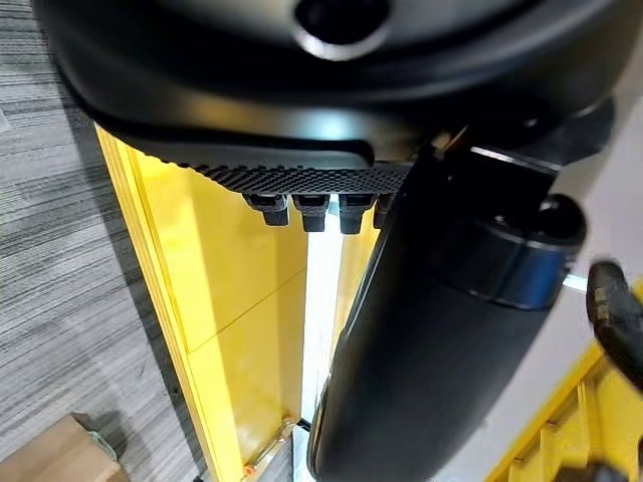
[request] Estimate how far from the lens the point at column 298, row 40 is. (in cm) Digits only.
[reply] 4
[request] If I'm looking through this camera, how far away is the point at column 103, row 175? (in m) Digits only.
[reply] 0.55
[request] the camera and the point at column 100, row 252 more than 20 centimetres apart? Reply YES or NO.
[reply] YES.
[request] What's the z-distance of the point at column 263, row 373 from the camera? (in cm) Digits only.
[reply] 91
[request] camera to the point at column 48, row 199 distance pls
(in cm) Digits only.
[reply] 49
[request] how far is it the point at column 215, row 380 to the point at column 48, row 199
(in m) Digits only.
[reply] 0.49
